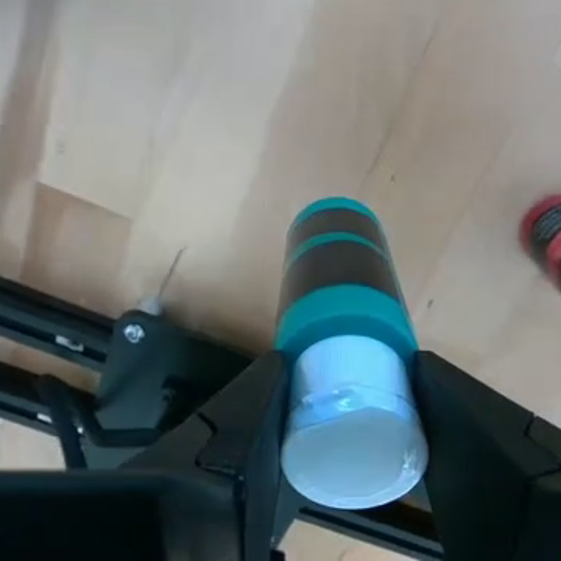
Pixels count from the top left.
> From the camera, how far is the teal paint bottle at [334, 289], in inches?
4.5in
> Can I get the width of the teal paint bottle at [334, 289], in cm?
2.6cm
